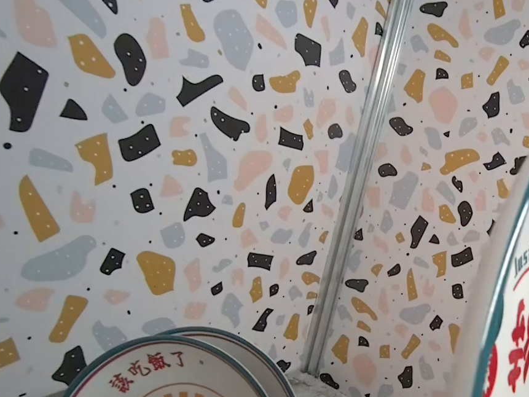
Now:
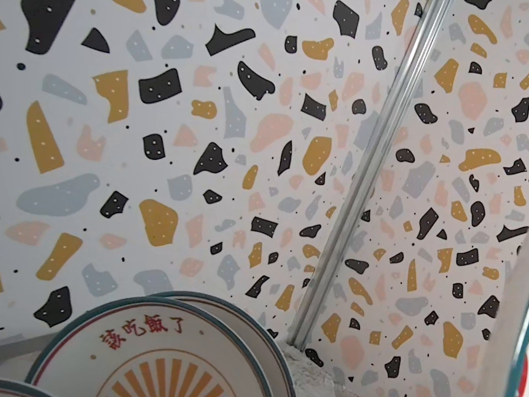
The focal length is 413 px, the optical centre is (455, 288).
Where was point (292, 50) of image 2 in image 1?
[260, 88]
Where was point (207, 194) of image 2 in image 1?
[199, 238]
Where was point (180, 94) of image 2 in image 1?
[160, 147]
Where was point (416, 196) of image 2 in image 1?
[403, 207]
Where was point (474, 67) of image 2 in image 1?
[440, 73]
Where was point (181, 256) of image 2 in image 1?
[184, 301]
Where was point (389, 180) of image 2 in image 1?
[375, 197]
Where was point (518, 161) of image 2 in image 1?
[497, 155]
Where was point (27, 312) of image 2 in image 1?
[45, 375]
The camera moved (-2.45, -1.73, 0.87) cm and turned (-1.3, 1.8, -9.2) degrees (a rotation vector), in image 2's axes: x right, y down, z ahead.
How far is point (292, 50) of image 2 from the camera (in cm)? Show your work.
In image 1: (260, 88)
Lens distortion: small, but non-square pixels can throw off triangulation
Estimated depth ≈ 54.3 cm
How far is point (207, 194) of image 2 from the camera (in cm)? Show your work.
In image 1: (199, 238)
Lens distortion: small, but non-square pixels can throw off triangulation
Estimated depth ≈ 53.2 cm
